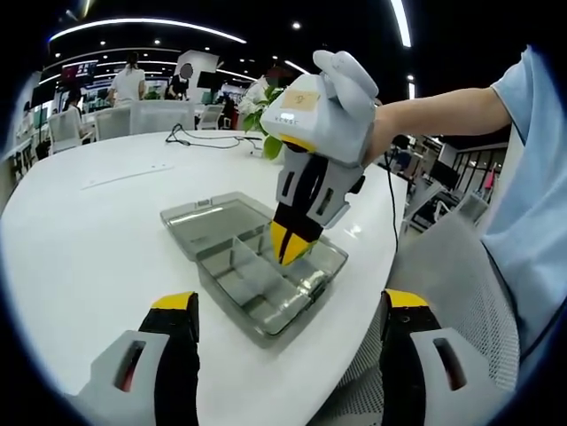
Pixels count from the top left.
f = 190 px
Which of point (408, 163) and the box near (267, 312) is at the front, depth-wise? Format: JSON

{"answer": "box near (267, 312)"}

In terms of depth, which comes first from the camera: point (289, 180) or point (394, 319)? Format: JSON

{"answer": "point (394, 319)"}

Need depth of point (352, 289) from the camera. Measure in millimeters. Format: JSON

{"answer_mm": 248}

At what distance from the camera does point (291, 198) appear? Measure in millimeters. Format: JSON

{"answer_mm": 185}

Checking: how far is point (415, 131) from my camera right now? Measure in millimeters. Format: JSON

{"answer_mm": 180}

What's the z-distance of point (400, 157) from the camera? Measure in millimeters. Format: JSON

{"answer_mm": 4188}

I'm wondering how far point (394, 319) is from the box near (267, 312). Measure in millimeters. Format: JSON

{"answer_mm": 147}

